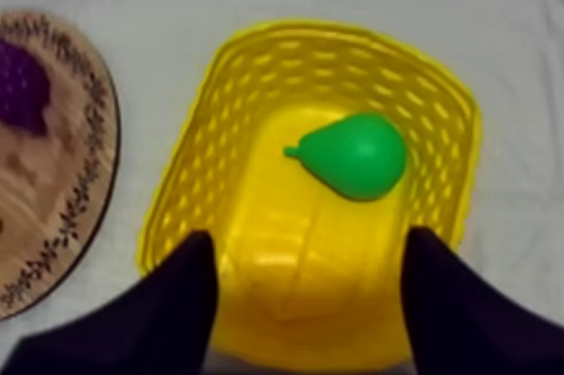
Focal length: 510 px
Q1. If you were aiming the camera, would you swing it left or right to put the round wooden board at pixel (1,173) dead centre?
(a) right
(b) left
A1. b

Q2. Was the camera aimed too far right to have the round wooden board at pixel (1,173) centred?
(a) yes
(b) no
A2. a

